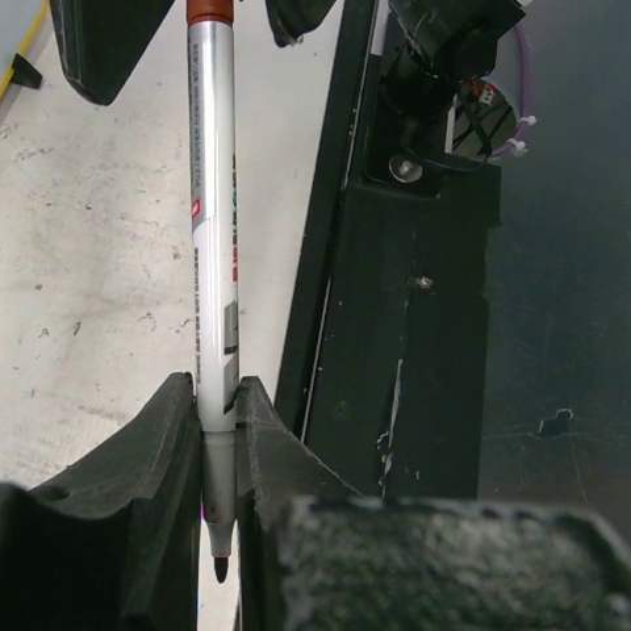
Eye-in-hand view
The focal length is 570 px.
How far ahead along the tool axis is the marker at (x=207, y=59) from the TCP? 4 cm ahead.
